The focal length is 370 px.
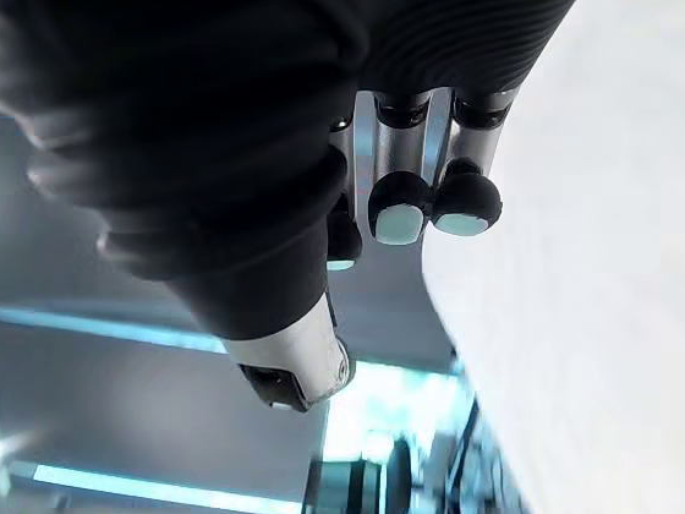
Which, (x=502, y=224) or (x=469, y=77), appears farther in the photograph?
(x=502, y=224)

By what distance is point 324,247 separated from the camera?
75mm

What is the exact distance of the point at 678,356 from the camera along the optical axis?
0.823 feet

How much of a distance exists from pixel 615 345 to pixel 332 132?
325 mm

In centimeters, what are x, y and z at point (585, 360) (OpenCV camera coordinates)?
(22.8, 9.8, 34.8)

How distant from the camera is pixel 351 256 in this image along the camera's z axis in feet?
0.425

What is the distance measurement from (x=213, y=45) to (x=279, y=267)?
0.035 m

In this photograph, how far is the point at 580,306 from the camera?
0.371 meters

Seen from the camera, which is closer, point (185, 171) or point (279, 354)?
point (185, 171)

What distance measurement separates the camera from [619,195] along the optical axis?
13.52 inches

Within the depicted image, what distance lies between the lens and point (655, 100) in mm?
319

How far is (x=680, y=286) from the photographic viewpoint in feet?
0.851

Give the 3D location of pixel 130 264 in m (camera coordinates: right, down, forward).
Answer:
(-0.035, 0.001, 0.061)

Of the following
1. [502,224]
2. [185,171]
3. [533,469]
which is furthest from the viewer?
[502,224]

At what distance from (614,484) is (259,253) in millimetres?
361

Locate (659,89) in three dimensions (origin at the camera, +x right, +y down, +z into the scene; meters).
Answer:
(0.266, -0.140, 0.315)

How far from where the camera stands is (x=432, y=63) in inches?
3.18

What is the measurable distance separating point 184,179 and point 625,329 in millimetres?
365

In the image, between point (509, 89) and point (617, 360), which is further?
point (617, 360)

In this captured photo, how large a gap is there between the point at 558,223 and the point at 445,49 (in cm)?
43.4

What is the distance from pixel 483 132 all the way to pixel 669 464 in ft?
0.892

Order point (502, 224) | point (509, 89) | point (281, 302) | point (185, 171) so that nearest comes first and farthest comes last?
point (185, 171) → point (281, 302) → point (509, 89) → point (502, 224)

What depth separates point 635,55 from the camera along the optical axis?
355 millimetres
